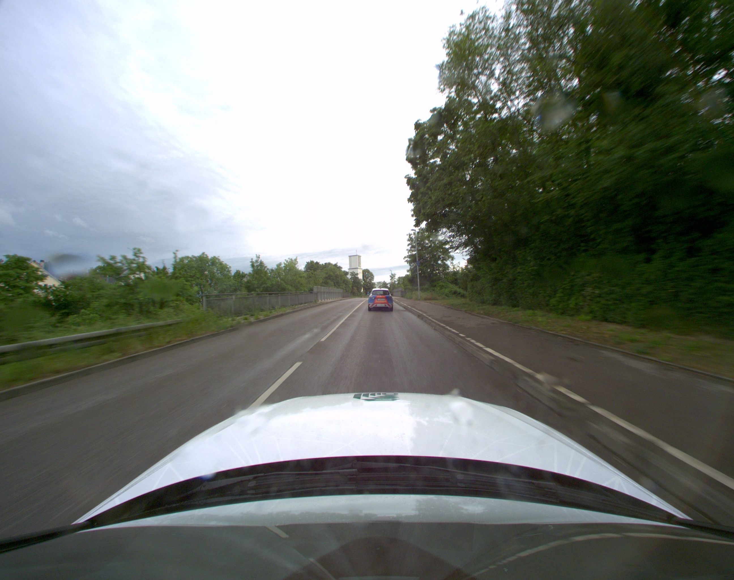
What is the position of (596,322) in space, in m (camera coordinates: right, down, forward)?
(6.22, 0.94, 7.60)

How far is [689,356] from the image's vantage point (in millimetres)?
4407

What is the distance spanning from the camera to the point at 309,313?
55.6 feet

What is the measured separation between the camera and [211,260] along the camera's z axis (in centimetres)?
3989

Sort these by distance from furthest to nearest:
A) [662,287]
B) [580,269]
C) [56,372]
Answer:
[580,269] → [662,287] → [56,372]

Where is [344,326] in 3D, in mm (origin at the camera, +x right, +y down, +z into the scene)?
(-1090, 1499, 10979)

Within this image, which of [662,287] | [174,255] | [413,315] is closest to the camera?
[662,287]

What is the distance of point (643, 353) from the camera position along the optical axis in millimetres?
4839

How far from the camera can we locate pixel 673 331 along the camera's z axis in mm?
5968

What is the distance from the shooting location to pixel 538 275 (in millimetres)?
10964

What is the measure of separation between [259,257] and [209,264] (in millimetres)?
7977

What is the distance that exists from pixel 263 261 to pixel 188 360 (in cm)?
4452

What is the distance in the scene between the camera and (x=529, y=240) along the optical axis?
12097 millimetres

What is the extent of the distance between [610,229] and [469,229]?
7735 millimetres

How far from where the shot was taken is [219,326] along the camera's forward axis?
1023 centimetres

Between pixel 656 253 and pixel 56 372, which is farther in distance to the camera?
pixel 656 253

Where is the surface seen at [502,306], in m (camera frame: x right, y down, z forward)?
(6.34, 0.88, 13.35)

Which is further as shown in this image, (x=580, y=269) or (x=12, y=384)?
(x=580, y=269)

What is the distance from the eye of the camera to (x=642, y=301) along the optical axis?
665 centimetres

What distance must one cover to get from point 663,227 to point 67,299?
46603 mm

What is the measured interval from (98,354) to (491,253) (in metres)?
16.6

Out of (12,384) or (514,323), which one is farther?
(514,323)

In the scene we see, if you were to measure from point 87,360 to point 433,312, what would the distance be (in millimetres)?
12865
